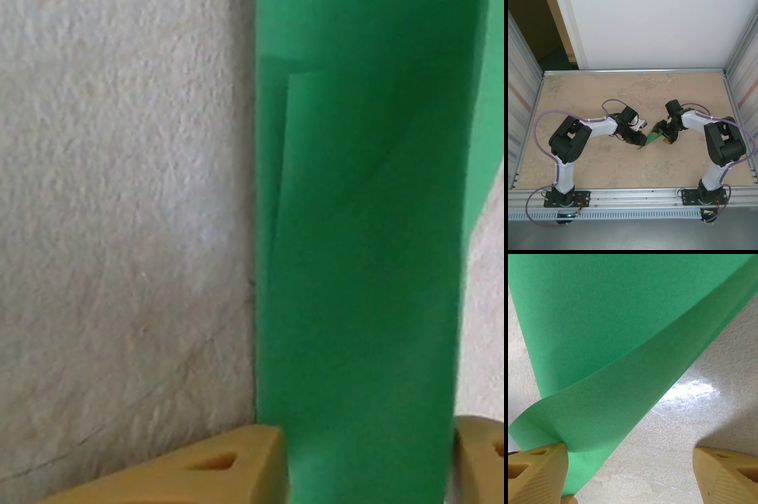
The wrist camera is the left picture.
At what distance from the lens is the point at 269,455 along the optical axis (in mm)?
84

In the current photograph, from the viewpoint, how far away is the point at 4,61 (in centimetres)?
7.0

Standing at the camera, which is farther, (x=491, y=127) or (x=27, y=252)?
(x=491, y=127)

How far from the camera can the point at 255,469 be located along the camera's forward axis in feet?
0.260

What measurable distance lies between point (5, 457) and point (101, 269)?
2.2cm

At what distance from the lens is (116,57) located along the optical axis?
7.5cm

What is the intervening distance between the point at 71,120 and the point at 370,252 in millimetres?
38

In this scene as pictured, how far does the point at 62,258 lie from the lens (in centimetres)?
7.8

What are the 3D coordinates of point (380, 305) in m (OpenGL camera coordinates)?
(0.016, -0.007, -0.087)

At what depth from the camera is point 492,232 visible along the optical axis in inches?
4.38

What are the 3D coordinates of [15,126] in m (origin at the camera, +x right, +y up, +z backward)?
(-0.024, 0.013, -0.072)

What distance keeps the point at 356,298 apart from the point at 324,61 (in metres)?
0.029

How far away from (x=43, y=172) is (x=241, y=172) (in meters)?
0.023

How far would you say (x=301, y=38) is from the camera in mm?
79

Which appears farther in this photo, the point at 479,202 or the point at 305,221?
the point at 479,202

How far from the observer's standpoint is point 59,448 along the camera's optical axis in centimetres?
8.3

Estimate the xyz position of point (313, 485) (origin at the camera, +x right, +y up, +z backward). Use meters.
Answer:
(0.008, -0.031, -0.094)

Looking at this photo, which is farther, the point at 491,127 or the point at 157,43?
the point at 491,127

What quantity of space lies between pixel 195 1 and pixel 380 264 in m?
0.038

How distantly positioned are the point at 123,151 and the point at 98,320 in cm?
1.9

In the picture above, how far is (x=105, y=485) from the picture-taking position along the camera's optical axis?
0.079 m
